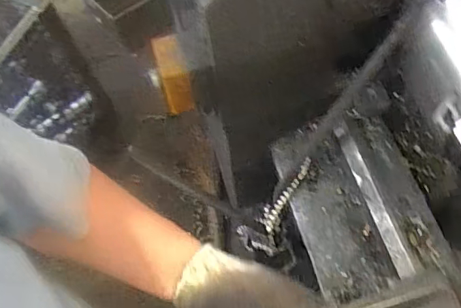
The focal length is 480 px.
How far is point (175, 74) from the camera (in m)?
0.624
